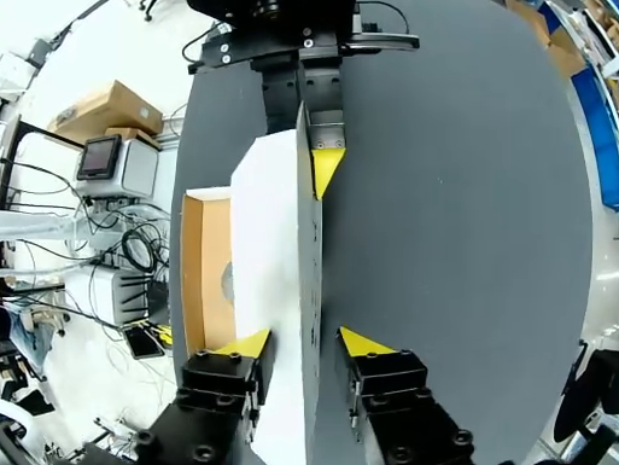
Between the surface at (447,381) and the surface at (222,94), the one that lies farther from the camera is the surface at (222,94).
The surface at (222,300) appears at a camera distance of 28 cm.
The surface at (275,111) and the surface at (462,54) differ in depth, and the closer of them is the surface at (275,111).
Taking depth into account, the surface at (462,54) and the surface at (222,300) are 50 cm apart.
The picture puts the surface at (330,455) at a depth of 26 cm.
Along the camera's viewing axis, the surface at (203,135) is 30 cm out.
